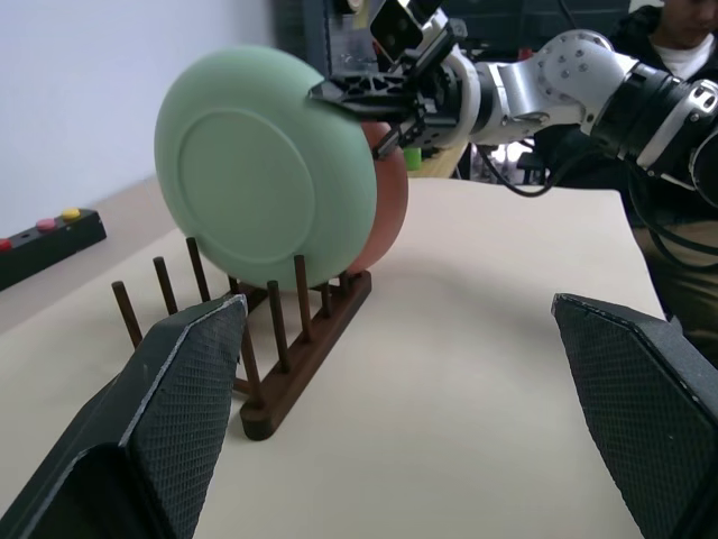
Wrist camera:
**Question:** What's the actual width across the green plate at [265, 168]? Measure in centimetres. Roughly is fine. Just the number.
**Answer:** 17

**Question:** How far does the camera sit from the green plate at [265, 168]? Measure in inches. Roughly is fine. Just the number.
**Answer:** 12

